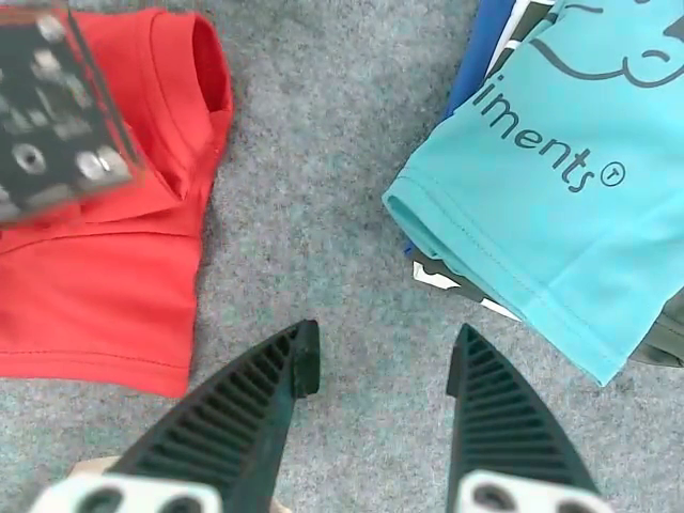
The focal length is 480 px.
Do you think the point at (45,464) or the teal shirt at (556,140) is closer to the camera?
the teal shirt at (556,140)
Guess how far the point at (532,40) is from the lens.
8.6 inches
Going by depth from the camera, is the point at (669,165) the nearer one relative to the point at (363,424)?
yep
